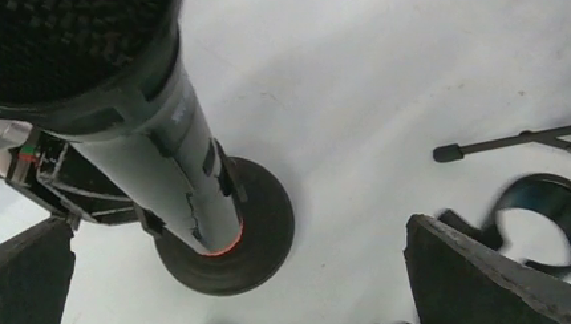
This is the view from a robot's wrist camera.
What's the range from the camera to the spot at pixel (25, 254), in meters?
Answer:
0.112 m
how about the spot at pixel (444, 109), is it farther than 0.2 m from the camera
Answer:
yes
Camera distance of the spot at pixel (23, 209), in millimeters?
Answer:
479 mm
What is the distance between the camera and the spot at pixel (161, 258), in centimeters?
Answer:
44.2 cm
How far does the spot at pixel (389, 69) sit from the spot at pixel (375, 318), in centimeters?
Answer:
21.5 cm
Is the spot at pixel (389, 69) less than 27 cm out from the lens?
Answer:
no
